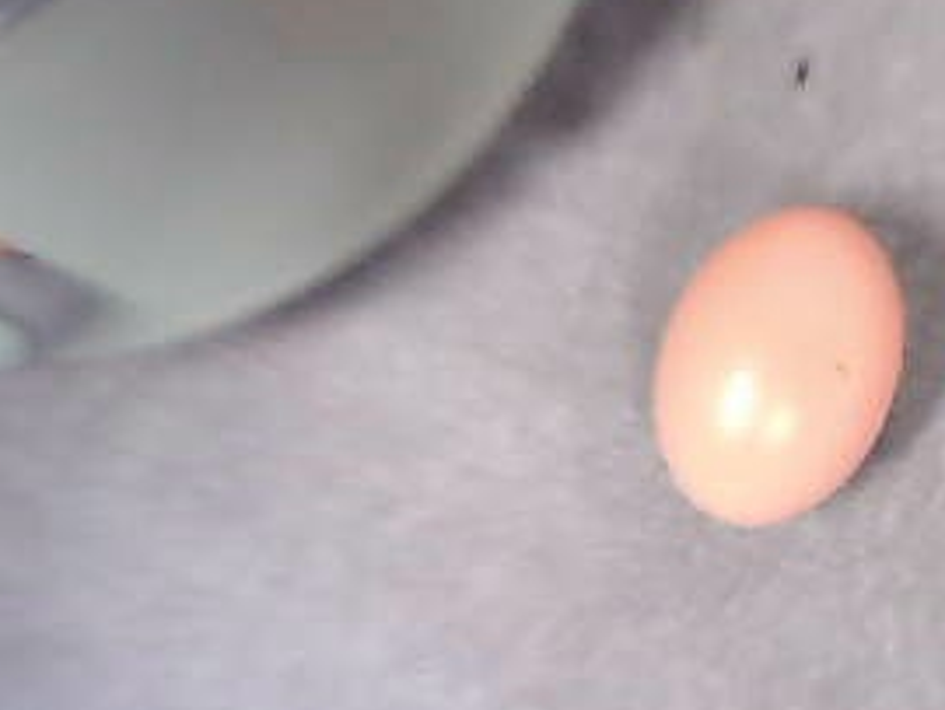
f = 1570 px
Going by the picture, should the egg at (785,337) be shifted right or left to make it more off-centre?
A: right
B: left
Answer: A: right
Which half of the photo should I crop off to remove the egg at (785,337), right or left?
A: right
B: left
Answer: A: right
